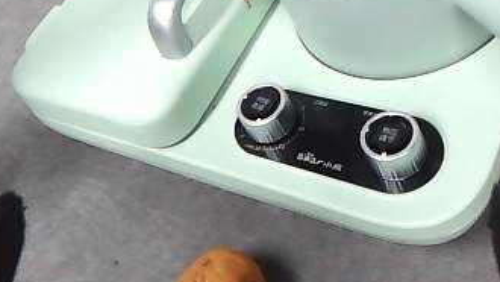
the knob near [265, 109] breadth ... 0.03 m
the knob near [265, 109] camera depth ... 0.41 m
